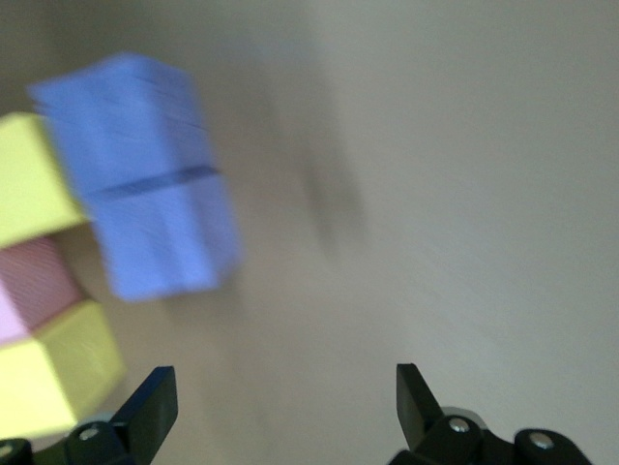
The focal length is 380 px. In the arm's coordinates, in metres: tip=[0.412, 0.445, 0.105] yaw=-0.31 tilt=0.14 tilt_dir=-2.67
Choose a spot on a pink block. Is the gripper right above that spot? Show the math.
Pink block: at (37, 285)
Going straight down, the gripper lands at: (309, 287)
Offset right in the picture ≈ -0.182 m
Offset up in the picture ≈ 0.008 m
Picture right, in the arm's axes = (cos(yaw), sin(yaw)) = (cos(-0.31), sin(-0.31)) = (0.952, -0.305)
Picture up, in the arm's axes = (-sin(yaw), cos(yaw)) = (0.305, 0.952)
Move = offset right · picture right + offset up · picture up = -0.182 · (0.952, -0.305) + 0.008 · (0.305, 0.952) = (-0.171, 0.063) m
Goal = tip + move = (0.412, 0.445) + (-0.171, 0.063) = (0.241, 0.508) m
Length of the move = √((-0.171)² + 0.063²) = 0.182 m
Lined up (within 0.02 m)? 0.182 ≥ 0.02, so no
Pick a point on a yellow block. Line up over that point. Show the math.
Yellow block: at (37, 203)
Going straight down, the gripper lands at: (309, 287)
Offset right in the picture ≈ -0.145 m
Offset up in the picture ≈ 0.068 m
Picture right, in the arm's axes = (cos(yaw), sin(yaw)) = (cos(-0.31), sin(-0.31)) = (0.952, -0.305)
Picture up, in the arm's axes = (-sin(yaw), cos(yaw)) = (0.305, 0.952)
Move = offset right · picture right + offset up · picture up = -0.145 · (0.952, -0.305) + 0.068 · (0.305, 0.952) = (-0.117, 0.109) m
Goal = tip + move = (0.412, 0.445) + (-0.117, 0.109) = (0.295, 0.554) m
Length of the move = √((-0.117)² + 0.109²) = 0.160 m
Lined up before moving (within 0.02 m)? 0.160 ≥ 0.02, so no
